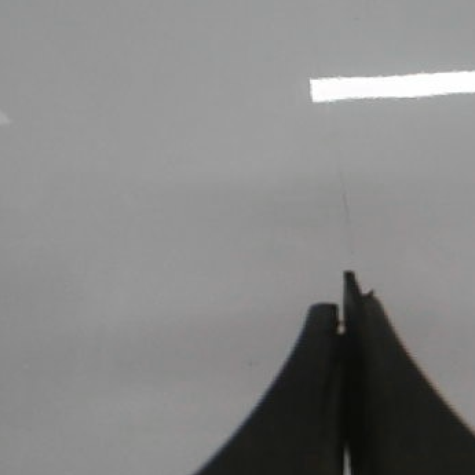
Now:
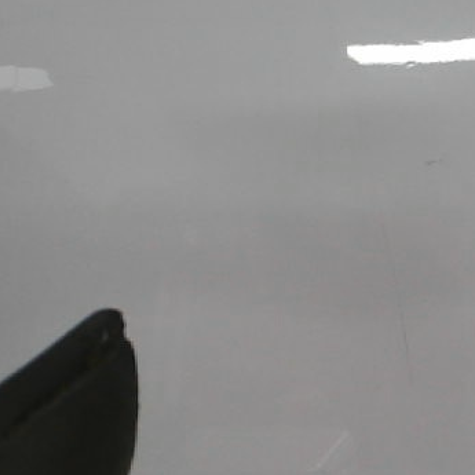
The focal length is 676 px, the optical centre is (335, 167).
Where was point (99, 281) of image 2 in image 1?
out of view
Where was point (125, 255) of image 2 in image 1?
[26, 110]
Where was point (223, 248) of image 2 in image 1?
[140, 97]
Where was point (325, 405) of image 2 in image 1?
[256, 272]
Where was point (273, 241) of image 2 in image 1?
[196, 87]
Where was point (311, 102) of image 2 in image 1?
out of view
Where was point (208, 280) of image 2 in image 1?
[122, 134]
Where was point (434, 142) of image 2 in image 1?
out of view
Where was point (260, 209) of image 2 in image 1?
[182, 52]
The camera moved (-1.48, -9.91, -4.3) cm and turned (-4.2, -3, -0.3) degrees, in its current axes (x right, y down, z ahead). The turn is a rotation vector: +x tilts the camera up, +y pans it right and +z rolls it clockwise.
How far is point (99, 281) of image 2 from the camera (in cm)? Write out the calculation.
Same point in image 1: out of view, so can't triangulate
Estimated depth ≈ 37.2 cm
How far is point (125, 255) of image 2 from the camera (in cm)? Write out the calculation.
Same point in image 1: (26, 110)
Lens distortion: small
Corrected for the turn = (26, 110) rotated by (4.2, 3, 0.3) degrees = (66, 60)
Parallax in y = 60 - 255 = -195 px
Pixels from centre = 60 - 167 = -107 px
Depth = (focal length · move down - pixels from centre · move ahead) / parallax = (676 · (-9.91) - (-107) · (-4.3)) / (-195) = (-6699.16 - 460.1) / (-195) = -7159.26 / (-195) = 36.7 cm
